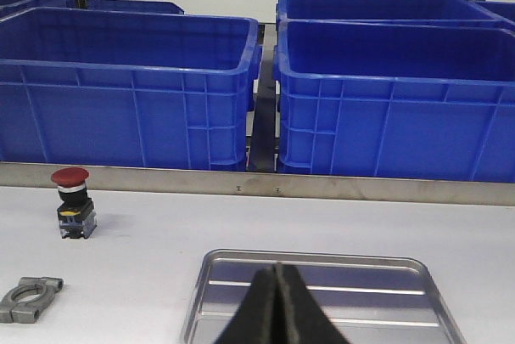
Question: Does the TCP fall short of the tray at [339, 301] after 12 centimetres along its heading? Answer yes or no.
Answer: yes

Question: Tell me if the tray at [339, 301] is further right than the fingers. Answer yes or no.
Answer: yes

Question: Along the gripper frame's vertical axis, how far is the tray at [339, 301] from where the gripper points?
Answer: down by 17.4 centimetres

